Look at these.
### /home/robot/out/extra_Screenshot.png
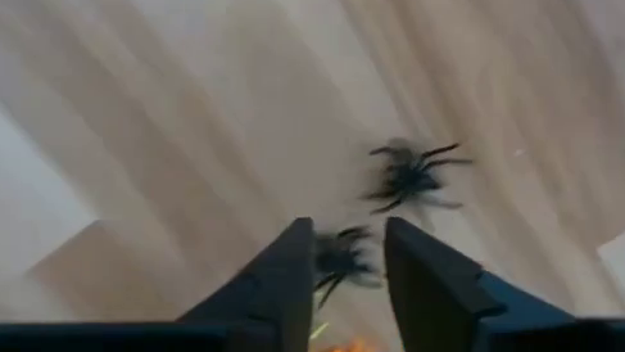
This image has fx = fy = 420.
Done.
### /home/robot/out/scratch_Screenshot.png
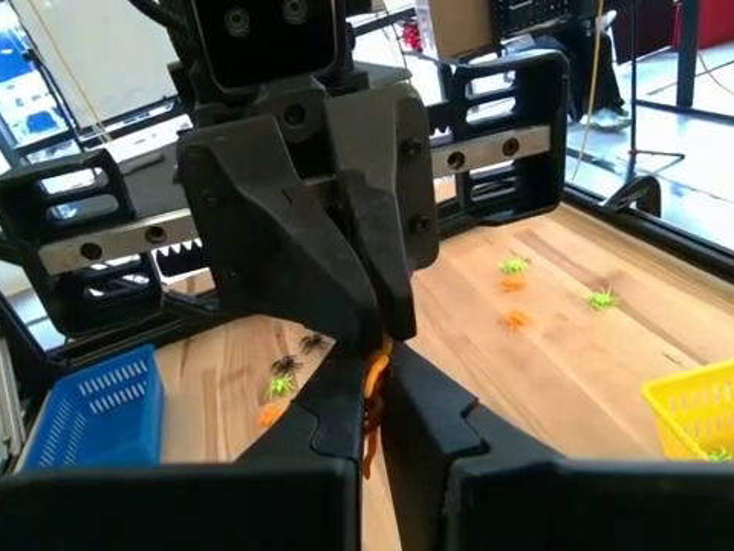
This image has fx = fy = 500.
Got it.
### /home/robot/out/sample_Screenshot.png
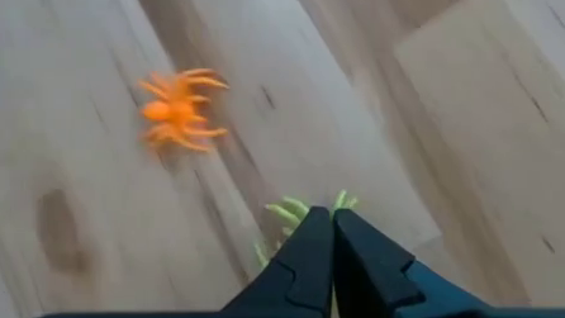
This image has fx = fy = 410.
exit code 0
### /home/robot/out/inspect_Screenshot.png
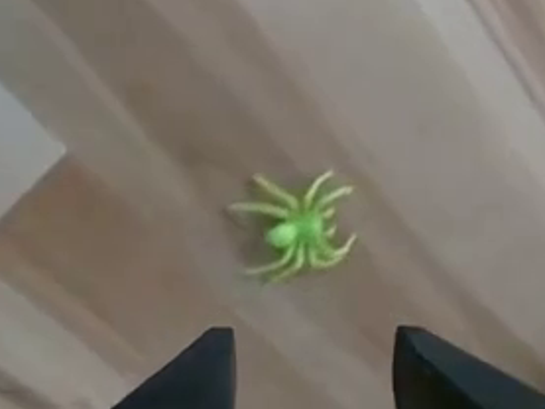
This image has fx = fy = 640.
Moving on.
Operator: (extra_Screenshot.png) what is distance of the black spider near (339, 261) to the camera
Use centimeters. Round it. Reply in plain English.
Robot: It's about 15 cm away.
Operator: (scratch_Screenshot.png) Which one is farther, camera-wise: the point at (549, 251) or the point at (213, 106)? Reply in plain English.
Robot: It would be the point at (549, 251).
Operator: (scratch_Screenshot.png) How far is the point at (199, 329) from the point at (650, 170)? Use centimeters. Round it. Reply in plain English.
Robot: They're about 265 cm apart.
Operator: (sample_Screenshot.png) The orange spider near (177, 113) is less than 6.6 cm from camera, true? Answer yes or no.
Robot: No
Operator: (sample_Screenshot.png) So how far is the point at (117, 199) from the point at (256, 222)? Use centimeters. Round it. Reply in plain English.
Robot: Approximately 5 cm.
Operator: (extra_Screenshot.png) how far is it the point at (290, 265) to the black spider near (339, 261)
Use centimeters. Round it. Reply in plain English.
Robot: Close to 7 cm.
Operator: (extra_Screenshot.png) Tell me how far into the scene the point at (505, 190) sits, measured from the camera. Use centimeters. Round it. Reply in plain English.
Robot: The camera is 14 cm from the point at (505, 190).
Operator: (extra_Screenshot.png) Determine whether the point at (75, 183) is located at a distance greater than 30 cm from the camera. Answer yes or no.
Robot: No
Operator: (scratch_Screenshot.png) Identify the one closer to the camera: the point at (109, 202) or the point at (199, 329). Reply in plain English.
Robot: The point at (109, 202) sits closer.
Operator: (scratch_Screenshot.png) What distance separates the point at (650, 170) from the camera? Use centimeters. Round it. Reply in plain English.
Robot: The camera is 261 cm from the point at (650, 170).
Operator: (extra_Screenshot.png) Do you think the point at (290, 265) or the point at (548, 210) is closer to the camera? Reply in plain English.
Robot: Closer: the point at (290, 265)
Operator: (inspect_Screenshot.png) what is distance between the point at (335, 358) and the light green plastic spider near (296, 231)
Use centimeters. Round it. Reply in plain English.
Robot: Looks like 4 cm.
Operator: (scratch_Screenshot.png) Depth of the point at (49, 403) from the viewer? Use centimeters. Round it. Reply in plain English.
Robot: Looks like 48 cm.
